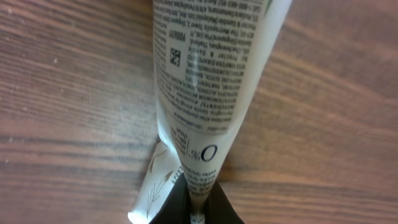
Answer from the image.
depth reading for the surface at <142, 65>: 10.7 centimetres
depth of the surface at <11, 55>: 10.2 centimetres
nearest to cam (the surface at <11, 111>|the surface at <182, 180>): the surface at <182, 180>
